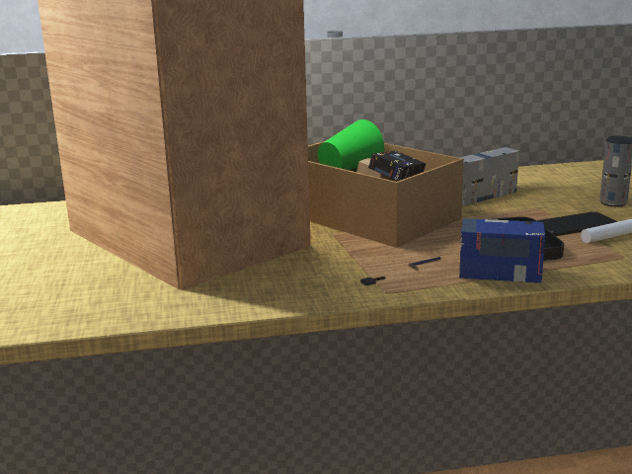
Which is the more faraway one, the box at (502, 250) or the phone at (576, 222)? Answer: phone
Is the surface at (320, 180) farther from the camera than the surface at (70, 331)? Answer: Yes
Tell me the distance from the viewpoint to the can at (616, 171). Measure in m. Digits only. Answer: 1.58
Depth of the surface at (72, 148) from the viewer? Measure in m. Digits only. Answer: 1.46
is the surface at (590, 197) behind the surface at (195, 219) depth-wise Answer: Yes
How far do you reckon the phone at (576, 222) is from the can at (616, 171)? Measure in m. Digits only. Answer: 0.16
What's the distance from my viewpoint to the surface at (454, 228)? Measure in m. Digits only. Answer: 1.52
